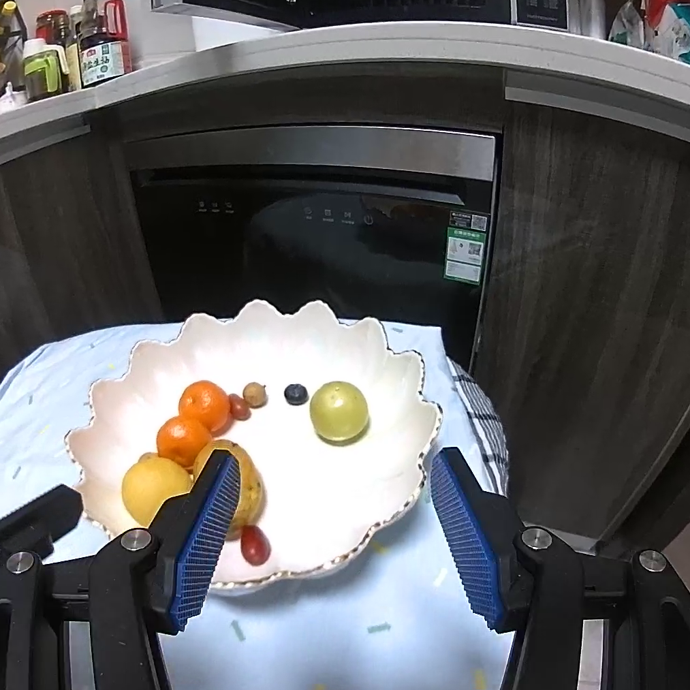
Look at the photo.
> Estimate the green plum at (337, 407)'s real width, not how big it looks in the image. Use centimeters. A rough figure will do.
Around 5cm, I'd say.
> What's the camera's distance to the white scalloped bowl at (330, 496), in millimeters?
Roughly 300mm.
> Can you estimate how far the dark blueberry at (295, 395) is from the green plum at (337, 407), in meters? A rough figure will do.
Best guess: 0.07m.
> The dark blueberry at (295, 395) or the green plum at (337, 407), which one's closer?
It looks like the green plum is nearer.
